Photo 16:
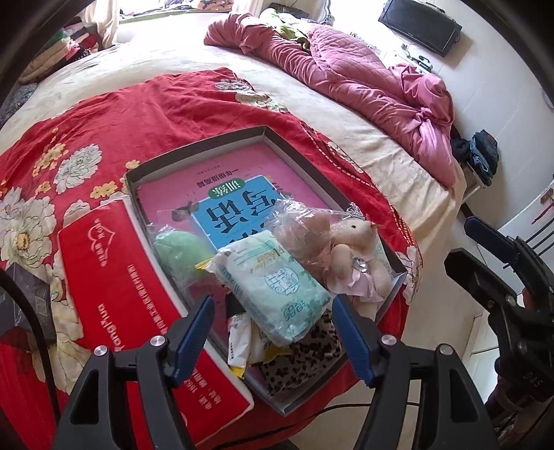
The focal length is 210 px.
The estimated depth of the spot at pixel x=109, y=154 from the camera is 24 cm.
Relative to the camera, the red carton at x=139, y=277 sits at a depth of 11 cm.
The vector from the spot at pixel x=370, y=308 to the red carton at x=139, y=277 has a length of 18 cm.
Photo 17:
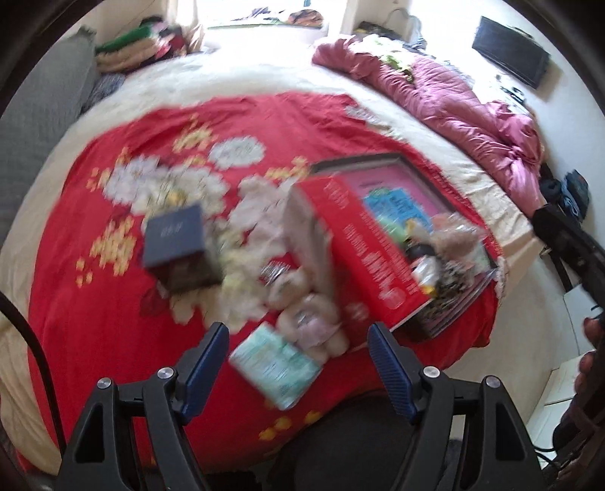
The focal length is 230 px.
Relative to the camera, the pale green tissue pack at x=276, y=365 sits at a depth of 20 cm.
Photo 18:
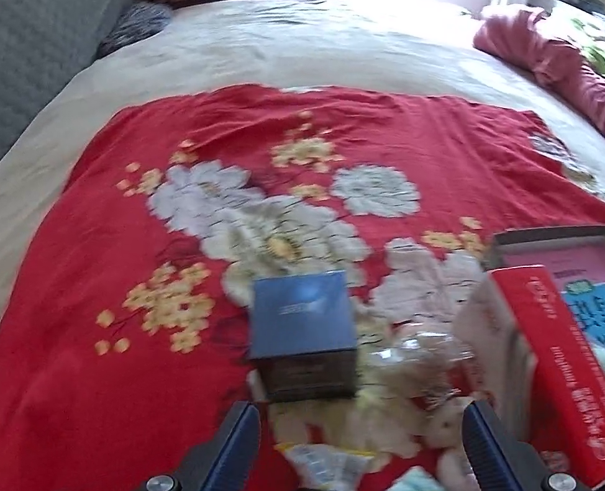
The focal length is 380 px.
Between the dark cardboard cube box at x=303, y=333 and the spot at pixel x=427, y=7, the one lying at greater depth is the spot at pixel x=427, y=7.
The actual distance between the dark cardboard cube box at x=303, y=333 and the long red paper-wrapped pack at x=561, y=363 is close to 18 cm.
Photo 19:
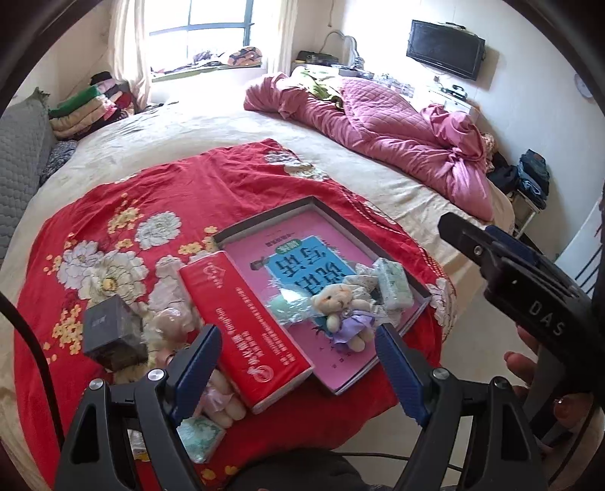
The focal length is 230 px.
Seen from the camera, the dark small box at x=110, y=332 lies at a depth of 21 cm.
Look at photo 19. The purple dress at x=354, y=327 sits 28 cm from the camera.
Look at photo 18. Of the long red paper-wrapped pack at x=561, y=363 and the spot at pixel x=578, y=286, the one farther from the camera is the spot at pixel x=578, y=286.
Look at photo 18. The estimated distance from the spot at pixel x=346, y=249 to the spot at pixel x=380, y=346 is 12 cm.
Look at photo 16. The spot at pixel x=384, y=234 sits 30 cm from the camera.
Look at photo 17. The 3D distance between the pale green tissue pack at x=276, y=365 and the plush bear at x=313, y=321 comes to 6 cm.
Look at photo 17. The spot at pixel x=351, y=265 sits 20 cm from the camera.
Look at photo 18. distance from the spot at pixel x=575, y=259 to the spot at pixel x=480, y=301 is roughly 24 cm
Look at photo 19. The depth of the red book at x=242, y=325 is 22 cm.
